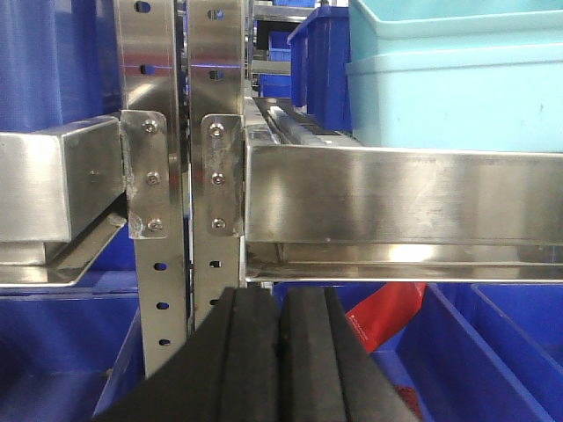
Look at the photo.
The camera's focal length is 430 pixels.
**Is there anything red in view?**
Yes, there's a red item low down, inside a blue bin.

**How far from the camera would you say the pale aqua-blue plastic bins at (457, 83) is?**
That's 0.391 meters.

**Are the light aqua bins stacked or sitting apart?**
They look stacked, one on top of the other.

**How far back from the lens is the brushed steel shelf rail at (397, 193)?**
Around 0.290 meters.

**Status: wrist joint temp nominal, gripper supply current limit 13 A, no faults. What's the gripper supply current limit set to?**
The gripper supply current limit is 13 A.

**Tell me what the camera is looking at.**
A close view of a metal shelving rack with dark blue bins and pale aqua bins on it, and dark blurry gripper fingers at the bottom edge.

